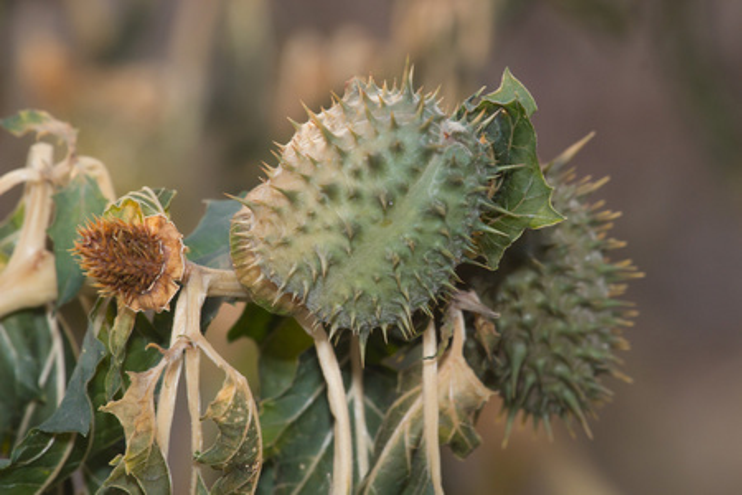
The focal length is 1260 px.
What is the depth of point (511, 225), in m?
0.20
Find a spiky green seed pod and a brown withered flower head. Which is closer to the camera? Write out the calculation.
Spiky green seed pod: at (561, 311), depth ~ 22.3 cm
Brown withered flower head: at (132, 259), depth ~ 18.9 cm
Compare the depths: 18.9 < 22.3
Closer to the camera: brown withered flower head
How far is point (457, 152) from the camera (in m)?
0.19
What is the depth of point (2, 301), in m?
0.22
